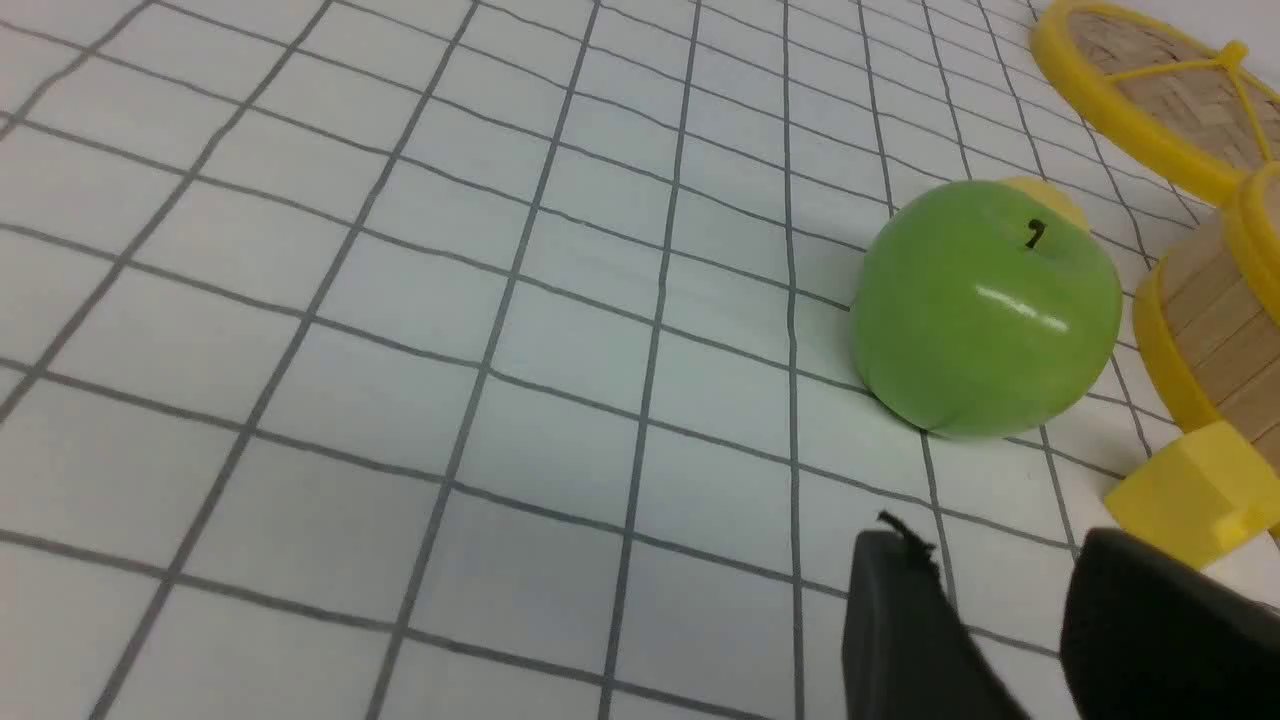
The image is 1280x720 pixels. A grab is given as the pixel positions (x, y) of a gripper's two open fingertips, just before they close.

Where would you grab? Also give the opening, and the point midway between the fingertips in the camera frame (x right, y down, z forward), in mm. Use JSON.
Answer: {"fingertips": [[848, 253], [1108, 370]], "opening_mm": 90, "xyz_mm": [103, -18, 279]}

